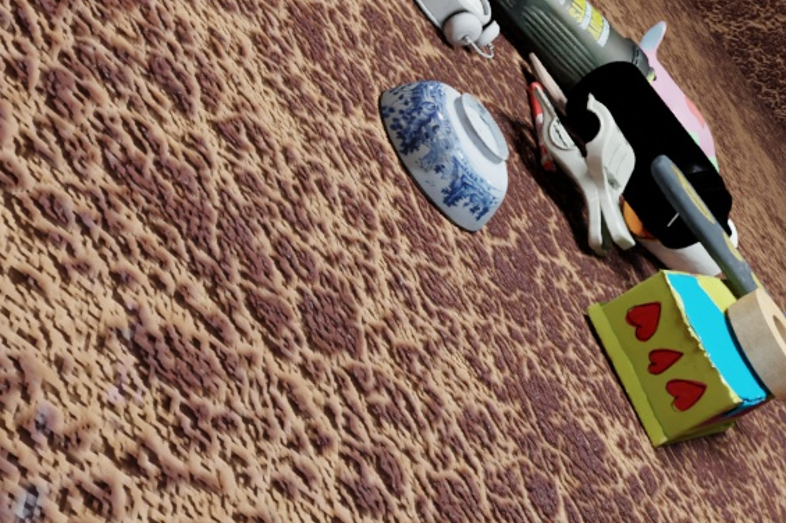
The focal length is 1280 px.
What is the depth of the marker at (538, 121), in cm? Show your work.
Edges: (534, 81), (548, 170)
Actual size across the line of sight ~ 8.2 cm
Size in pixels = sqrt((548 - 534)**2 + (170 - 81)**2) = 90 px
Distance = focal length * actual size / size in pixels = 1280 * 8.2 / 90 = 116.6 cm
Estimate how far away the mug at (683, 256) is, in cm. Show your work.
Edges: (623, 217), (739, 239)
Actual size across the line of sight ~ 11.8 cm
Size in pixels = sqrt((739 - 623)**2 + (239 - 217)**2) = 118 px
Distance = focal length * actual size / size in pixels = 1280 * 11.8 / 118 = 128.0 cm
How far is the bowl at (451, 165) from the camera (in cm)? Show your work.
Edges: (385, 90), (486, 225)
Actual size across the line of sight ~ 11.4 cm
Size in pixels = sqrt((486 - 385)**2 + (225 - 90)**2) = 169 px
Distance = focal length * actual size / size in pixels = 1280 * 11.4 / 169 = 86.3 cm
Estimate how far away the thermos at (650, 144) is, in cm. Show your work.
Edges: (602, 65), (727, 232)
Actual size across the line of sight ~ 19.5 cm
Size in pixels = sqrt((727 - 602)**2 + (232 - 65)**2) = 209 px
Distance = focal length * actual size / size in pixels = 1280 * 19.5 / 209 = 119.4 cm
